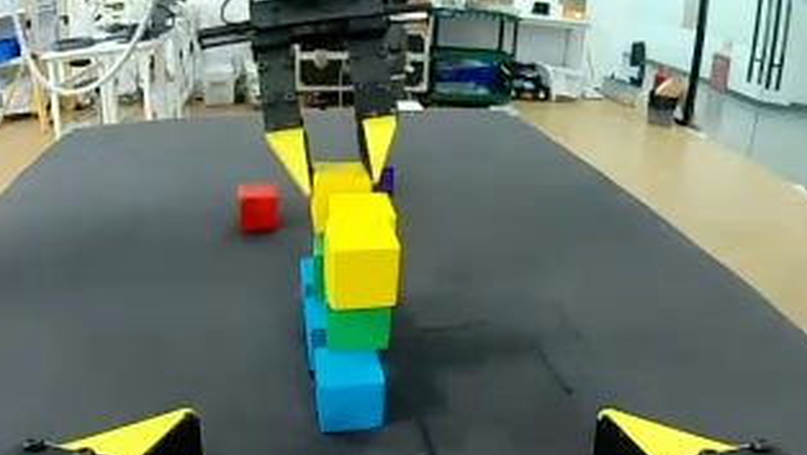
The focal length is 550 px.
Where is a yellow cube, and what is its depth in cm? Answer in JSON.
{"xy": [363, 248], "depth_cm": 22.6}
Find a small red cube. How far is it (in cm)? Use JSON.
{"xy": [255, 196], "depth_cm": 42.0}
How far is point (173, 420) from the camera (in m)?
0.10
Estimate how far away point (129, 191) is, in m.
0.48
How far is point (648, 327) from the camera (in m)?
0.33
